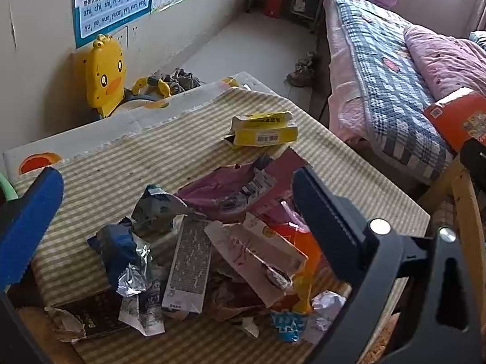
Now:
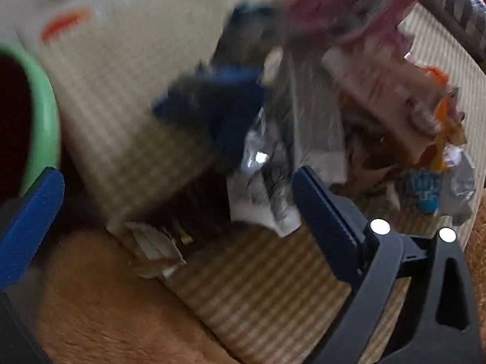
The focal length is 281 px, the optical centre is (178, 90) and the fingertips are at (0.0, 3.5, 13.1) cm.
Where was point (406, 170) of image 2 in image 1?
[267, 310]
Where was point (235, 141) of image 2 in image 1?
[115, 277]
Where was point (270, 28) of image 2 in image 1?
[166, 206]
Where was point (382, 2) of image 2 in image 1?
[263, 188]
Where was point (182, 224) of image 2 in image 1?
[90, 316]
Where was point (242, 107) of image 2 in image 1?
[120, 260]
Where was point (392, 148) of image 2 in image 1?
[254, 294]
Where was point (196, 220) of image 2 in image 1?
[99, 316]
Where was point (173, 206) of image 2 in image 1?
[85, 304]
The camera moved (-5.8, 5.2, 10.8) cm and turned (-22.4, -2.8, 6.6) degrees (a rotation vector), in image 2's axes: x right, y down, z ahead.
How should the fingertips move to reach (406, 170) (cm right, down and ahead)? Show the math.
In image 1: (267, 310)
Lens distortion: too large to triangulate
Depth ≈ 15.9 cm
Right of the camera ≈ 17.8 cm
Down from the camera ≈ 6.3 cm
Offset = (right, down, depth) − fingertips = (17.8, 6.3, 15.9) − (0.0, 3.5, 13.1) = (17.8, 2.8, 2.8) cm
Between the fingers? no
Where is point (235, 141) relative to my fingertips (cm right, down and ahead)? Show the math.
In image 1: (115, 277)
Lens distortion: too large to triangulate
Depth ≈ 13.7 cm
Right of the camera = (x − centre x) × depth / focal length = (235 − 178) × 13.7 / 281 = 2.8 cm
Down from the camera = (y − centre y) × depth / focal length = (141 − 90) × 13.7 / 281 = 2.5 cm
Offset = (right, down, depth) − fingertips = (2.8, 2.5, 13.7) − (0.0, 3.5, 13.1) = (2.8, -1.0, 0.6) cm
Between the fingers? maybe
